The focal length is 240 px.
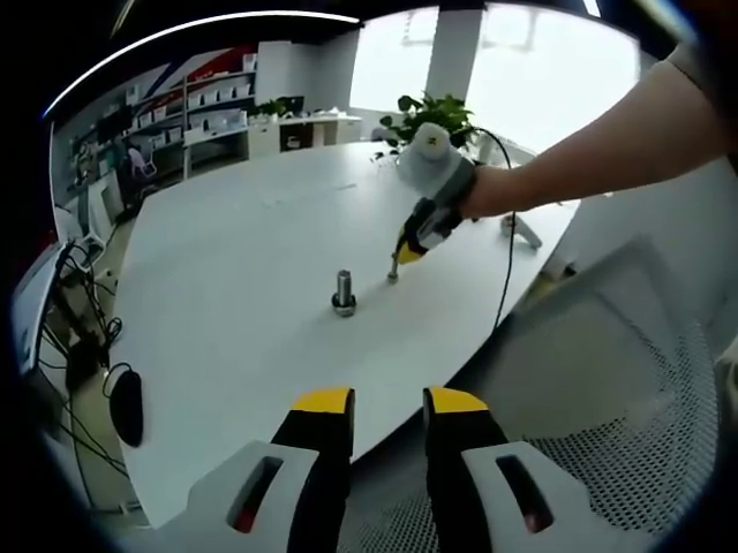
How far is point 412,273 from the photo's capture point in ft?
1.448

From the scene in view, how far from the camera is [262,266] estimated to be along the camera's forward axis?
0.409 metres

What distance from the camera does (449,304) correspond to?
1.293 ft

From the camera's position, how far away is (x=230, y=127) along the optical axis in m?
2.190

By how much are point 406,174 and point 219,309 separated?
1.111 feet

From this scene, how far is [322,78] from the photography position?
11.889 ft

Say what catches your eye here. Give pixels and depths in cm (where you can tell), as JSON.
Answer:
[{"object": "black cable", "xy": [510, 262]}, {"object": "grey mesh chair", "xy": [624, 392]}, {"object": "potted plant", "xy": [432, 115], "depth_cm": 84.4}, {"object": "thin threaded stud", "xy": [393, 272], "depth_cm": 41.2}, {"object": "black mouse", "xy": [123, 406]}]

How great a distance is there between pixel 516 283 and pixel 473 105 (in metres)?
2.660

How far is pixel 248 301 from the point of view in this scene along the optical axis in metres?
0.347

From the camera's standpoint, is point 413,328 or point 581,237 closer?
point 413,328

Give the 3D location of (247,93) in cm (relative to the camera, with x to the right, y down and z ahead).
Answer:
(-283.4, -383.2, 325.7)

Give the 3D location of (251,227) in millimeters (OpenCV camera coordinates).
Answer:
(-316, -127, 504)

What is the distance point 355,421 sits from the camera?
241 mm

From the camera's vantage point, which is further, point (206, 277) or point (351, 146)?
point (351, 146)

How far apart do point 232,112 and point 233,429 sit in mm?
5621

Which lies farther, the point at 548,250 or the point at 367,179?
the point at 367,179

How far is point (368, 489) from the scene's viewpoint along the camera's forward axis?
0.185 metres

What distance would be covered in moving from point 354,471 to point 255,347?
0.669 feet
